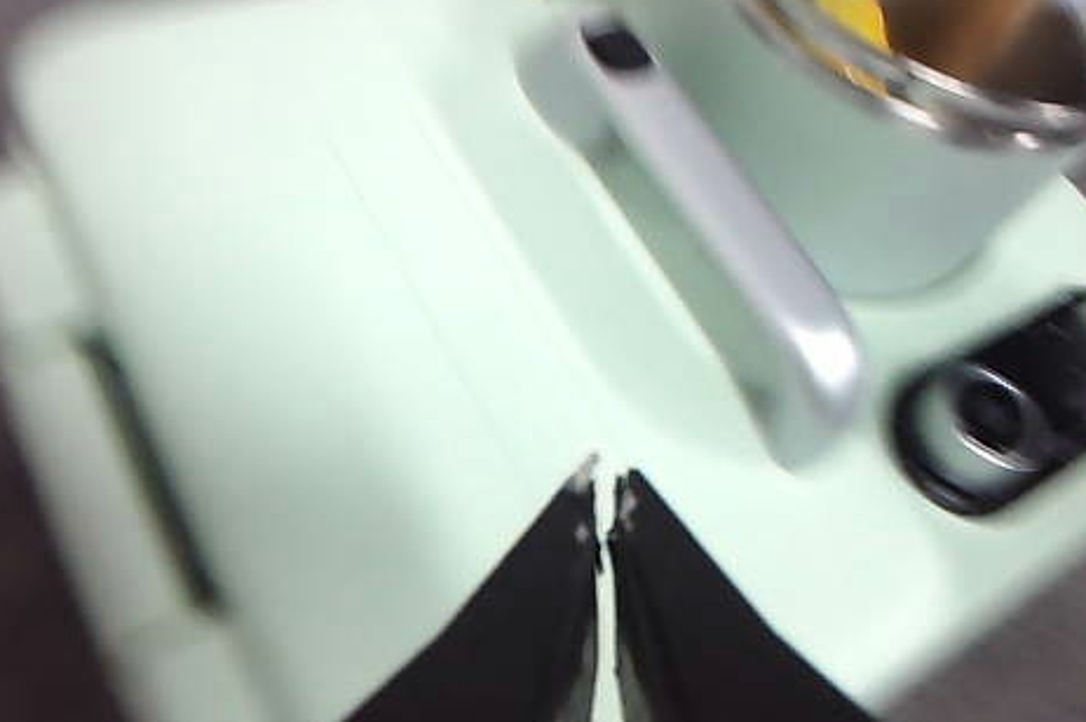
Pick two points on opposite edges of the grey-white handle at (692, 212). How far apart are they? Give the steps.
True span ~ 13.5 cm
Edge pixels: (563, 25), (841, 426)
Span in pixels = sqrt((841 - 563)**2 + (426 - 25)**2) = 488 px
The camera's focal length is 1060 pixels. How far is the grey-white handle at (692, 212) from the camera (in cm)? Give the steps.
Depth = focal length * true span / span in pixels = 1060 * 13.5 / 488 = 29.3 cm
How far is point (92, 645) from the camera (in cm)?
29.2
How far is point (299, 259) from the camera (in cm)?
27.9
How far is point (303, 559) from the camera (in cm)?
23.6
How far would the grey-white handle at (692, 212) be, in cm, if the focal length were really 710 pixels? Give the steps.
Depth = focal length * true span / span in pixels = 710 * 13.5 / 488 = 19.6 cm
